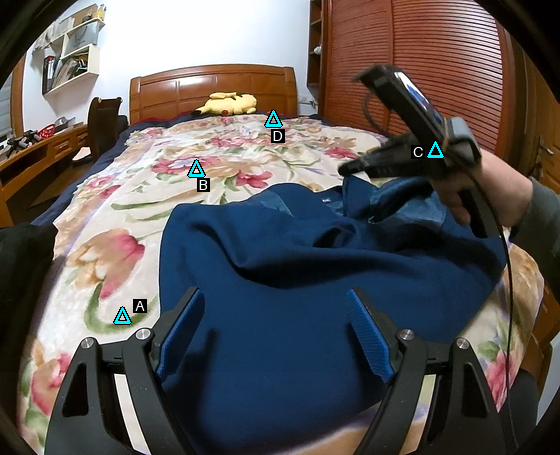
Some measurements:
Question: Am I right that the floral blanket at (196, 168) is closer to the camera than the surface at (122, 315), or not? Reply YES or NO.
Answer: NO.

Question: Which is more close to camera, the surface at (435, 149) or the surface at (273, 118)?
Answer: The surface at (435, 149) is nearer.

